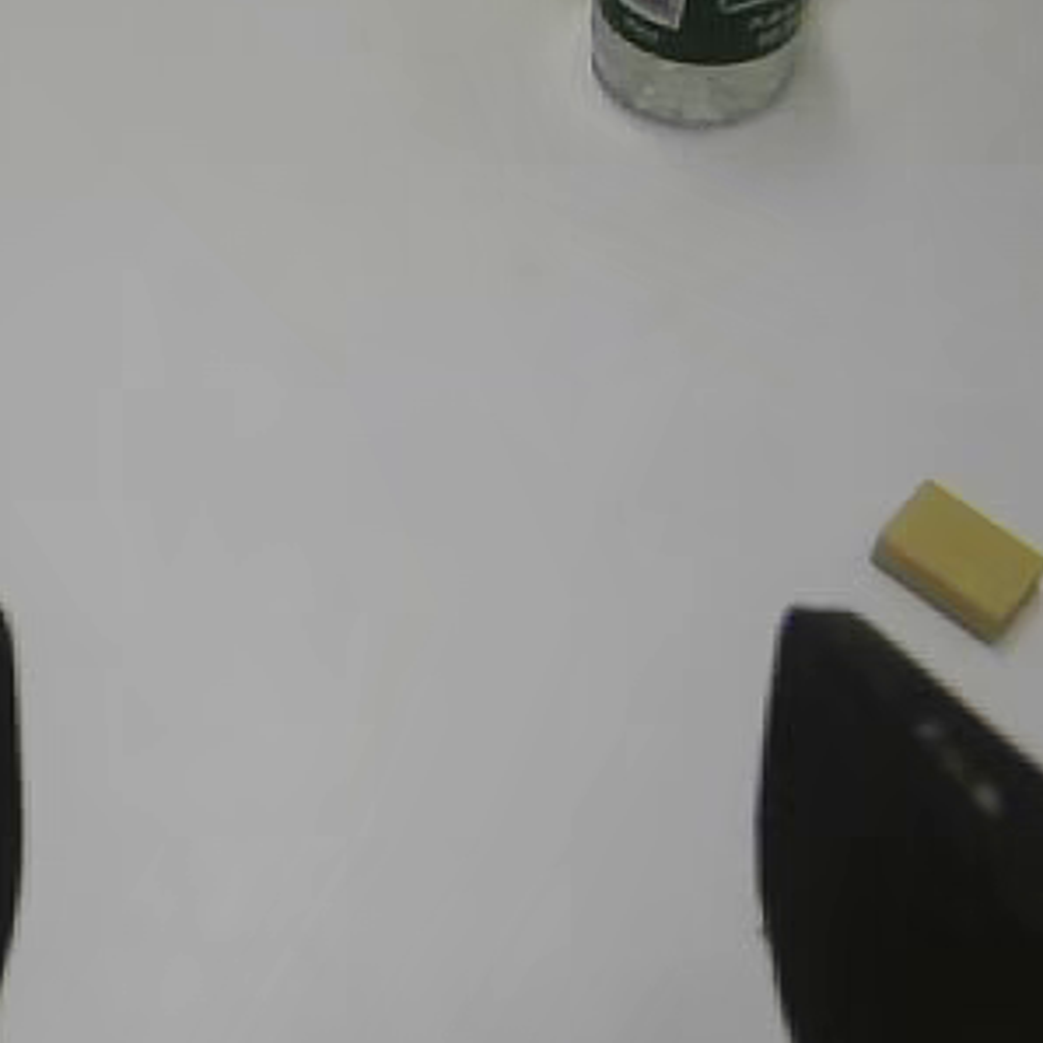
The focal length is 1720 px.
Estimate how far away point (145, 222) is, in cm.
46.5
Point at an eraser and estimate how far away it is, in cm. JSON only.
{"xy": [943, 544], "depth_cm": 38.1}
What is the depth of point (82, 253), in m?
0.457
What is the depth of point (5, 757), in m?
0.116
